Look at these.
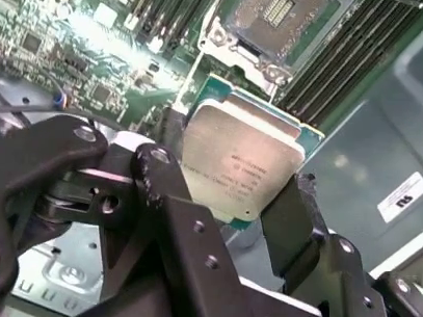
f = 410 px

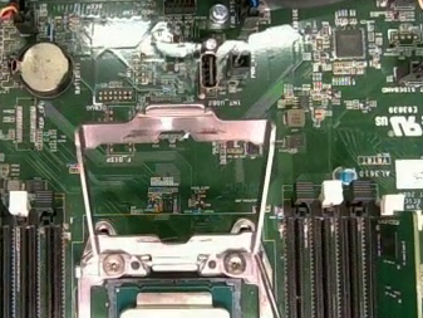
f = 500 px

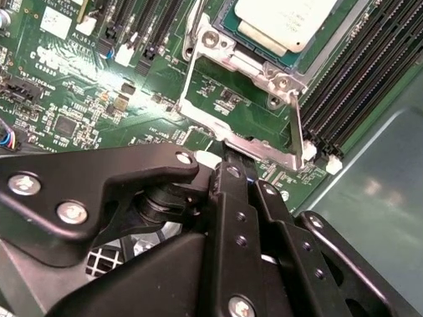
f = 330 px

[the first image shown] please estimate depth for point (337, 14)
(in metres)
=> 0.284 metres.
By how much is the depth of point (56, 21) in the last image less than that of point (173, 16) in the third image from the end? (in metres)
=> 0.114 metres.
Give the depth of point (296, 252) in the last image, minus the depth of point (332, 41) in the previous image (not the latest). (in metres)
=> -0.119 metres.
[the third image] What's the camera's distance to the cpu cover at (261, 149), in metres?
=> 0.160 metres.
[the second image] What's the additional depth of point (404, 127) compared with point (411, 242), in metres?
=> 0.036 metres.
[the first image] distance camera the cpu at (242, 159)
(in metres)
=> 0.145 metres.
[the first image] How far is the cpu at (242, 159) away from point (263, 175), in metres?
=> 0.010 metres.
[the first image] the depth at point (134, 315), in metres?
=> 0.068 metres.
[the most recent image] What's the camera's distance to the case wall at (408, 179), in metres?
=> 0.169 metres.
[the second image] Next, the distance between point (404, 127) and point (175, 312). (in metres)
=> 0.116 metres.
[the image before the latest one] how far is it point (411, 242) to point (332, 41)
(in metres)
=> 0.085 metres.
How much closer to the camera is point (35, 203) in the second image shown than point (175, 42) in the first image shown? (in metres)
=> 0.109 metres.
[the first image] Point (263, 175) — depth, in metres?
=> 0.148 metres.
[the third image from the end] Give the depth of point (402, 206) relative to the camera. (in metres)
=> 0.226 metres.
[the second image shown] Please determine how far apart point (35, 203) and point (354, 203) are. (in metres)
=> 0.119 metres.
